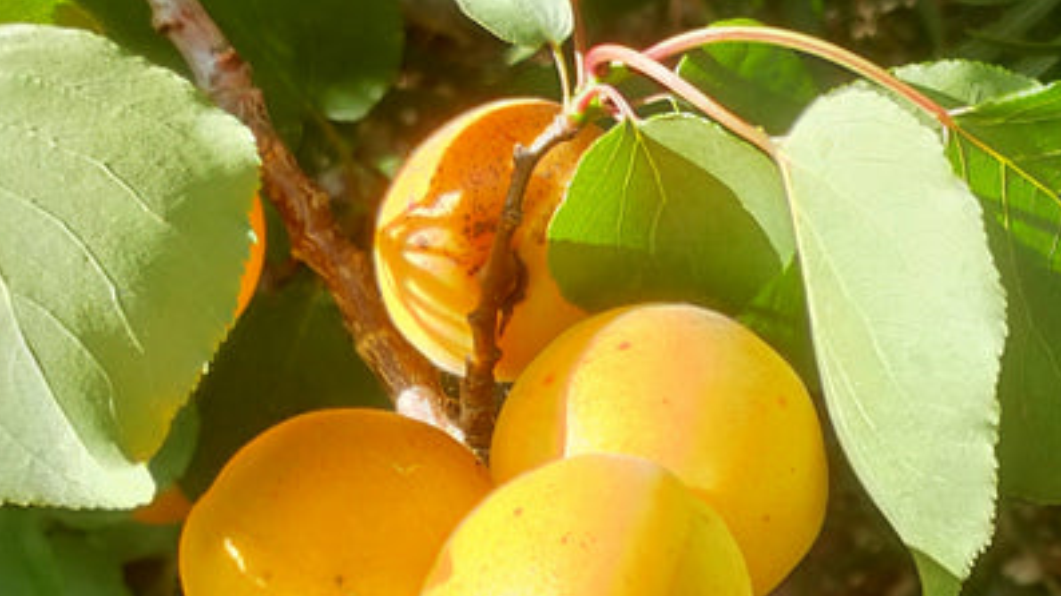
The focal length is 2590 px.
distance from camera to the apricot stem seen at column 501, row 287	39.0 centimetres
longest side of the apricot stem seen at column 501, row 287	5.3 centimetres
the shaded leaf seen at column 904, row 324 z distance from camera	34.3 centimetres
